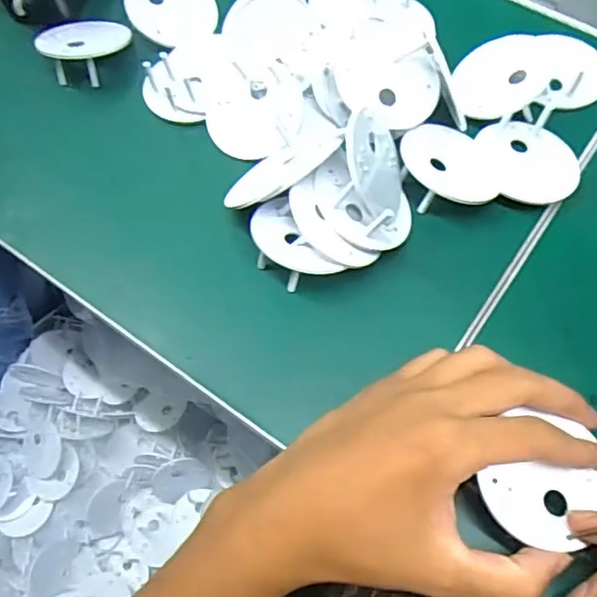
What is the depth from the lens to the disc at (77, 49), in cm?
42.4
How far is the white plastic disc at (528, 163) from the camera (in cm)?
35.8
